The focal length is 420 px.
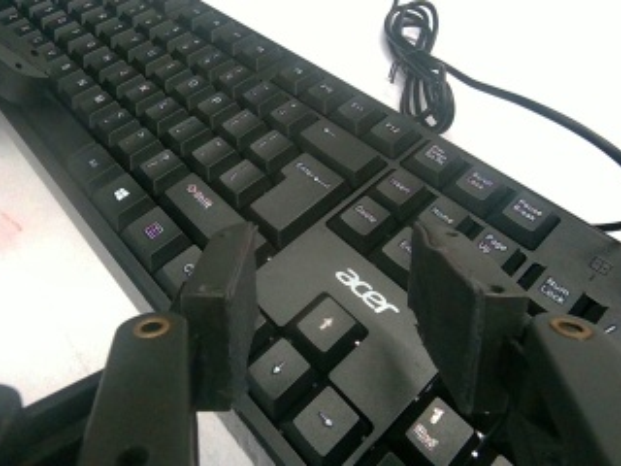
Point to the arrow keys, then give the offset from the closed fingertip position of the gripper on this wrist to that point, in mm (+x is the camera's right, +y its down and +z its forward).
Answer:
(326, 323), offset (0, 21, 14)

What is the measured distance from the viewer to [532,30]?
0.26m

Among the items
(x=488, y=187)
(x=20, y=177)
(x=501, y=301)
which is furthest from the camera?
(x=20, y=177)

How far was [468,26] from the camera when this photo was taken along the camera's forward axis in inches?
10.43

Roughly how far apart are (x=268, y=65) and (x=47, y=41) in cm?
12.8

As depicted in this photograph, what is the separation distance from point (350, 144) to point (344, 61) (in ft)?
0.32

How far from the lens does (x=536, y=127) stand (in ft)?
0.68

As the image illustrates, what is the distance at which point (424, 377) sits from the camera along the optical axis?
120 millimetres

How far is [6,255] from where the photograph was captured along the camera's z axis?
16.5cm

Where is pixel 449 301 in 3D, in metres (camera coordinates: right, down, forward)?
(0.026, 0.013, 0.080)

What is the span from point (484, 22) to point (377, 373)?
24.4 cm

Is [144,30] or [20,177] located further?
[144,30]

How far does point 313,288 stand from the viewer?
13.7 cm

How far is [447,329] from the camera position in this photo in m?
0.08

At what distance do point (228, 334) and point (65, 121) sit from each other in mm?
164

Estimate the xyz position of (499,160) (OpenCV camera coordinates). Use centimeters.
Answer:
(8.6, -3.3, 19.4)

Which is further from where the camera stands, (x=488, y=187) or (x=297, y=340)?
(x=488, y=187)

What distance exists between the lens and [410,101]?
217 mm
